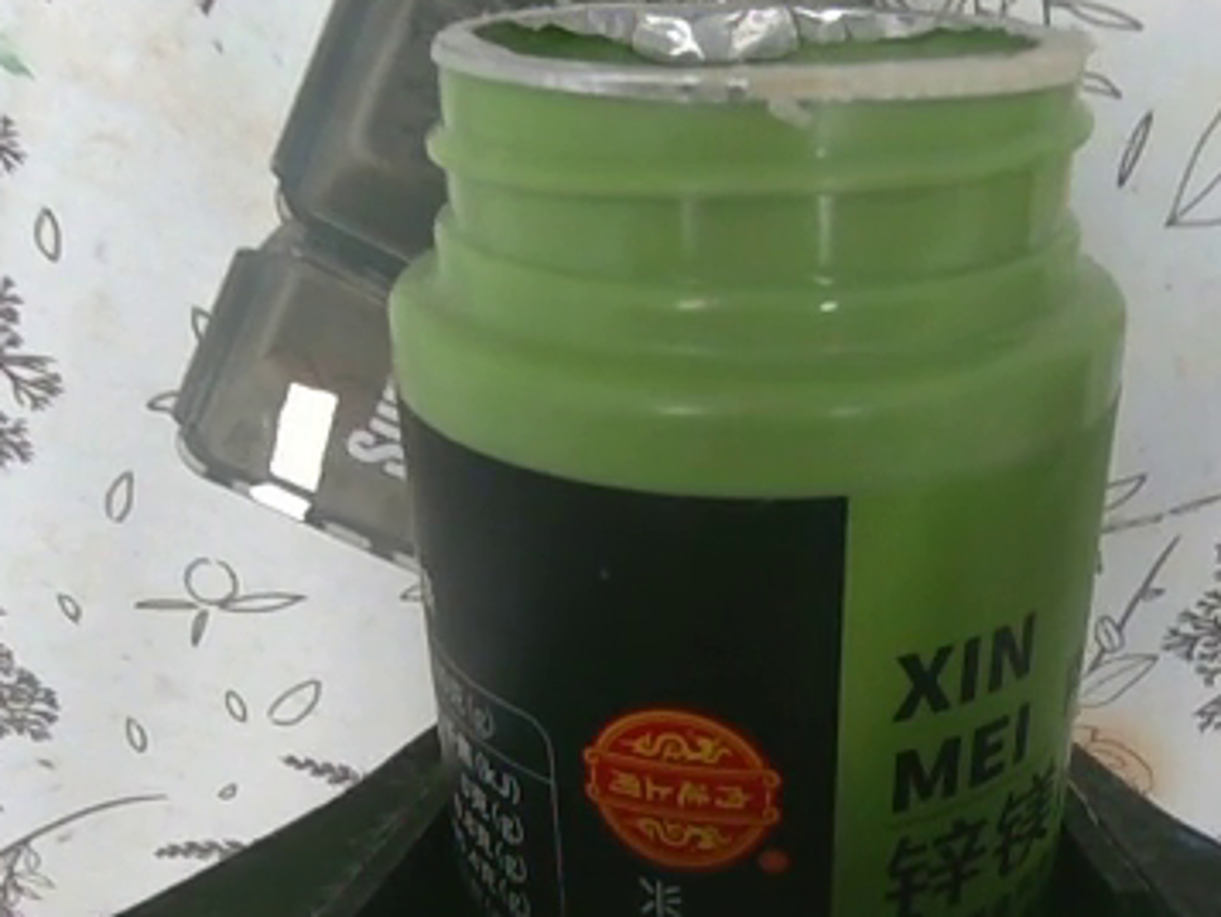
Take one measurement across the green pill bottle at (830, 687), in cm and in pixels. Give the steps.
Physical size ≈ 4.4 cm
Edge pixels: (439, 687), (1075, 687)
Size in pixels = 1075 - 439 = 636 px
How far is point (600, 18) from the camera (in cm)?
9.4
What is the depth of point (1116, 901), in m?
0.09
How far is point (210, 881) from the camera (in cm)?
9.2
